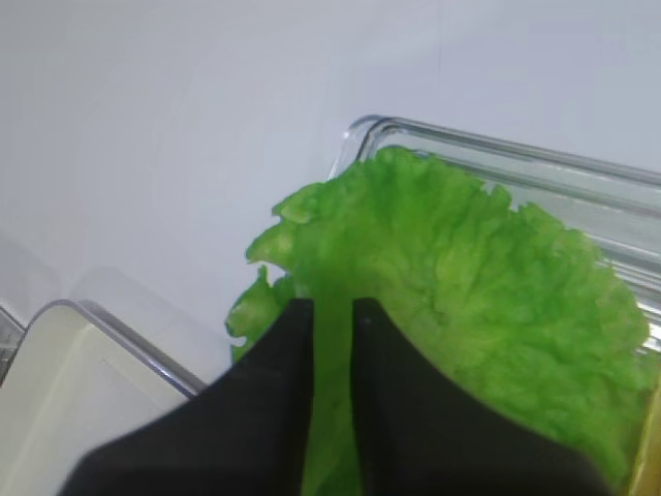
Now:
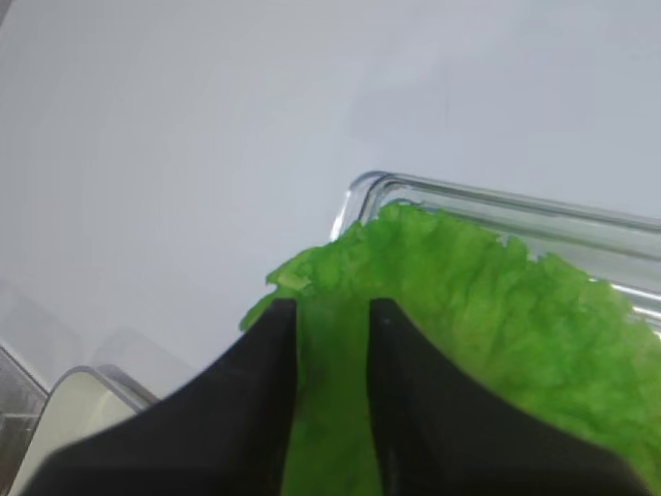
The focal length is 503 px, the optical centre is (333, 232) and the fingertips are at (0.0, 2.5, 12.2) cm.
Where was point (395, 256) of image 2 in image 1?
[388, 196]
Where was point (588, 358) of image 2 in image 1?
[557, 297]
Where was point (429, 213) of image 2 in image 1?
[421, 158]
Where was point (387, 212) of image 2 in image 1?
[383, 155]
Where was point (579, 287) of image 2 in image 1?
[554, 235]
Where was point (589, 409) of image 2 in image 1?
[554, 343]
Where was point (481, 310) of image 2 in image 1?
[464, 252]
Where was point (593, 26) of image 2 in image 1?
out of view
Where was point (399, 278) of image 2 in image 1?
[390, 216]
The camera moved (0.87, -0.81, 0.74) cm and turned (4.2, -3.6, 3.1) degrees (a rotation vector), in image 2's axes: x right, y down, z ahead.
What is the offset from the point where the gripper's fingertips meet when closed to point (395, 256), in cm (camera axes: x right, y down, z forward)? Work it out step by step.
Same point in image 1: (388, 196)
Lens distortion: small
Without the rotation = (388, 196) rotated by (-4.2, 3.6, -3.1) degrees = (419, 229)
Parallax in y = 229 - 256 = -27 px
Pixels from centre = 229 - 232 = -3 px
Depth = (focal length × move down - pixels from centre × move ahead) / parallax = (503 × (-0.81) - (-3) × 0.74) / (-27) = (-407.43 - (-2.22)) / (-27) = -405.21 / (-27) = 15.0 cm
Right of the camera = (x - centre x) × depth / focal length = (395 - 333) × 15.0 / 503 = 1.8 cm
Down from the camera = (y - centre y) × depth / focal length = (256 - 232) × 15.0 / 503 = 0.7 cm
Offset = (right, down, depth) - fingertips = (1.8, 0.7, 15.0) - (0.0, 2.5, 12.2) = (1.8, -1.8, 2.8) cm
Between the fingers? no
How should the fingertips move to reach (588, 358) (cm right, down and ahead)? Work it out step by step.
Same point in image 1: (557, 297)
Lens distortion: small
Without the rotation = (557, 297) rotated by (-4.2, 3.6, -3.1) degrees = (603, 324)
Parallax in y = 324 - 358 = -34 px
Pixels from centre = 324 - 232 = 92 px
Depth = (focal length × move down - pixels from centre × move ahead) / parallax = (503 × (-0.81) - 92 × 0.74) / (-34) = (-407.43 - 68.08) / (-34) = -475.51 / (-34) = 14.0 cm
Right of the camera = (x - centre x) × depth / focal length = (588 - 333) × 14.0 / 503 = 7.1 cm
Down from the camera = (y - centre y) × depth / focal length = (358 - 232) × 14.0 / 503 = 3.5 cm
Offset = (right, down, depth) - fingertips = (7.1, 3.5, 14.0) - (0.0, 2.5, 12.2) = (7.1, 1.0, 1.8) cm
Between the fingers? no
